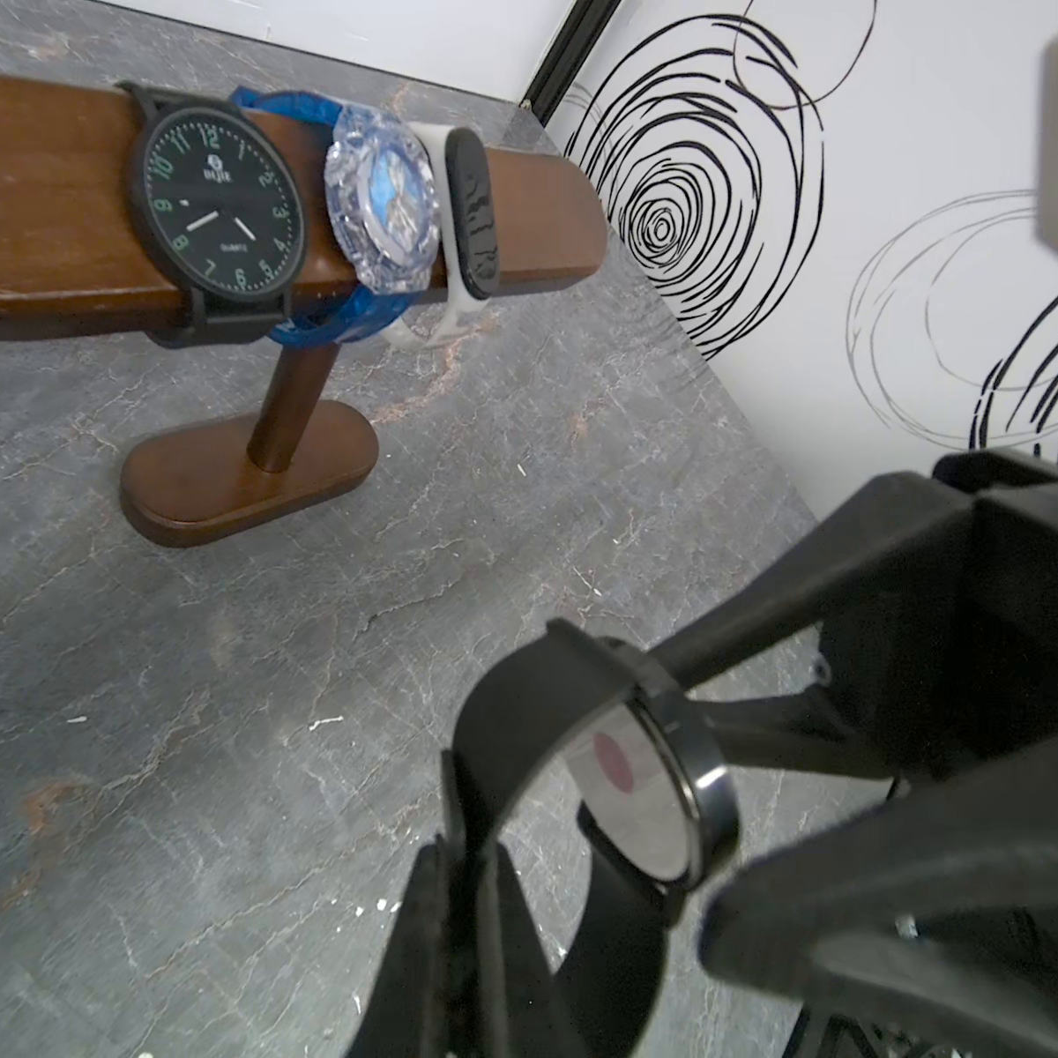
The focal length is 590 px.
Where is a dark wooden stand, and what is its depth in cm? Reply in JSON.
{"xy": [220, 475], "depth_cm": 26.3}
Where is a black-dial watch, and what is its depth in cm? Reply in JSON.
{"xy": [209, 182], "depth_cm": 13.4}
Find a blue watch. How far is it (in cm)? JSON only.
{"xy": [379, 178], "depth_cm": 15.7}
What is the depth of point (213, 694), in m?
0.237
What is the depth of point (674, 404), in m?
0.544
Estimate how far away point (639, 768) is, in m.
0.093
